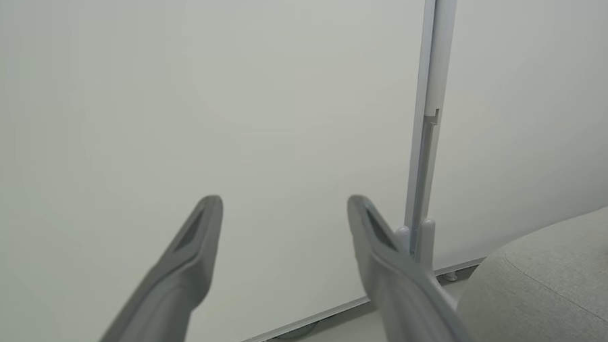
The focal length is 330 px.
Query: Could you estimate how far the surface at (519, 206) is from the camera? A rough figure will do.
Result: about 940 mm
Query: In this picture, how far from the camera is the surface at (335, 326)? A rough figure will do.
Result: about 788 mm
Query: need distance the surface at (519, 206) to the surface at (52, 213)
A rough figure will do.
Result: about 1090 mm
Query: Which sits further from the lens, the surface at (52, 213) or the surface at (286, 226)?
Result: the surface at (286, 226)
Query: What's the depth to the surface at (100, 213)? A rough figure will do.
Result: about 477 mm
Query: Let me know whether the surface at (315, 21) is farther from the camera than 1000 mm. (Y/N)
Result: N
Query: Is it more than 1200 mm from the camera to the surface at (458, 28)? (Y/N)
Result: N
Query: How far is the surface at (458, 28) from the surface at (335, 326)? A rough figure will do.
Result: about 710 mm
